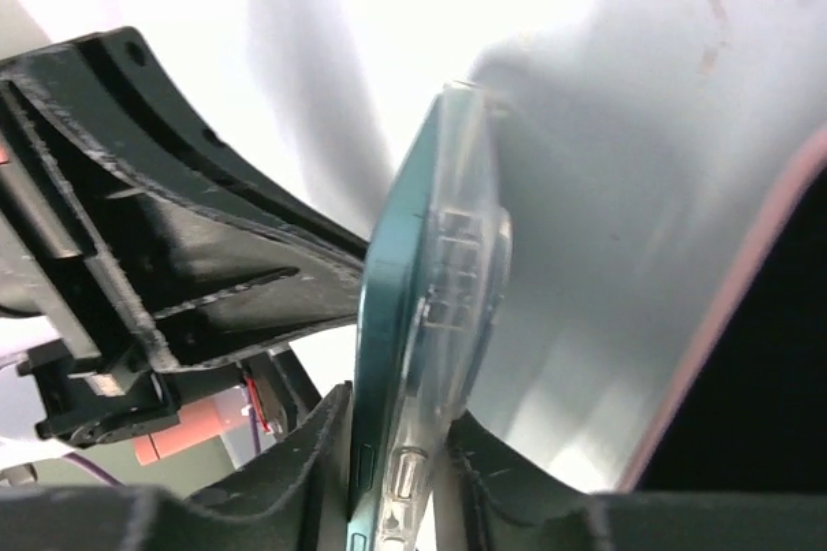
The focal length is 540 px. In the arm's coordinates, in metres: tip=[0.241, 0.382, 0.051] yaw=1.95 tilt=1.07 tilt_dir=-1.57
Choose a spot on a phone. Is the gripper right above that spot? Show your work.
Phone: pixel (387, 301)
Spot straight below the gripper: (480, 359)
Gap right in the image ≈ 0.030 m, ignoring height (the point only appears left of the landing spot because of the viewpoint)
Gap up in the image ≈ 0.048 m
Image right, in the arm's axes = (cos(yaw), sin(yaw)) = (cos(1.95), sin(1.95)) = (-0.370, 0.929)
Image up, in the arm's axes = (-sin(yaw), cos(yaw)) = (-0.929, -0.370)
Move = gap right × image right + gap up × image up = 0.030 × (-0.370, 0.929) + 0.048 × (-0.929, -0.370) = (-0.056, 0.010) m
New position = tip + move = (0.241, 0.382) + (-0.056, 0.010) = (0.185, 0.392) m
Distance to move = √((-0.056)² + 0.010²) = 0.057 m
Lined up (within 0.02 m)? 0.057 ≥ 0.02, so no
